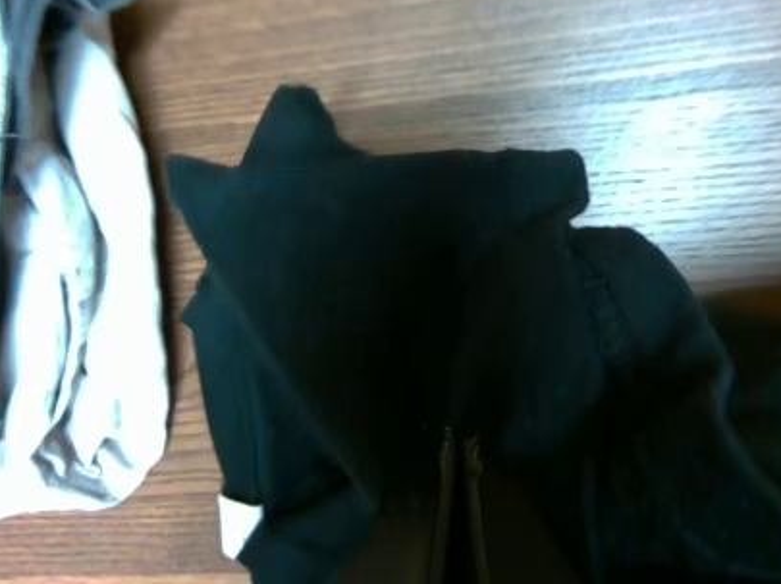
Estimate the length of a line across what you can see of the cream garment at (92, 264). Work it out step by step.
Physical size ≈ 18.5 cm
Opposite edges: (54, 509), (122, 81)
Size in the image = √((122 - 54)² + (509 - 81)²) = 433 px
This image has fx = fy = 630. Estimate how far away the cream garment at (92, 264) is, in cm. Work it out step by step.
Depth = focal length × physical size / size in the image = 630 × 18.5 / 433 = 26.9 cm
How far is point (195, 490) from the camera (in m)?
0.298
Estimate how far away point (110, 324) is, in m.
0.262
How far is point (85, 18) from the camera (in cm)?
23.9
